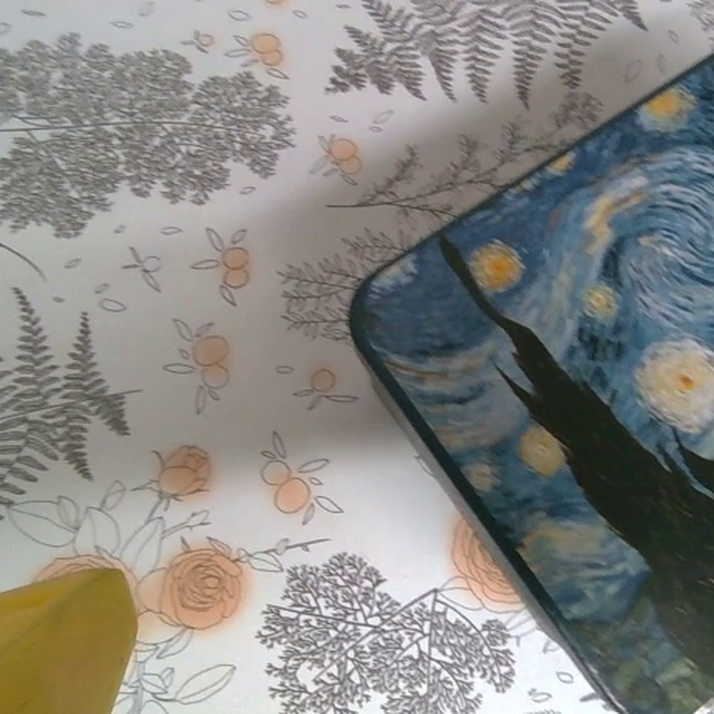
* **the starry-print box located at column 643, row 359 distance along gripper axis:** 2.6 inches
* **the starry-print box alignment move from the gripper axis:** right by 2.1 inches and up by 0.4 inches
